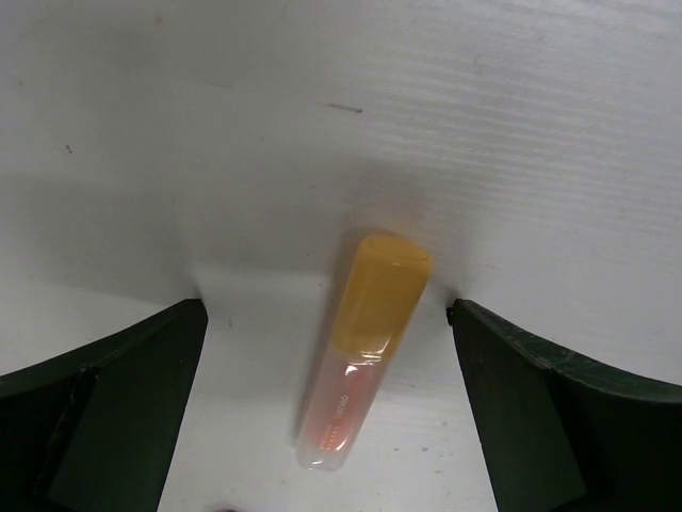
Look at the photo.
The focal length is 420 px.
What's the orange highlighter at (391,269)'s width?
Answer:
2.2 centimeters.
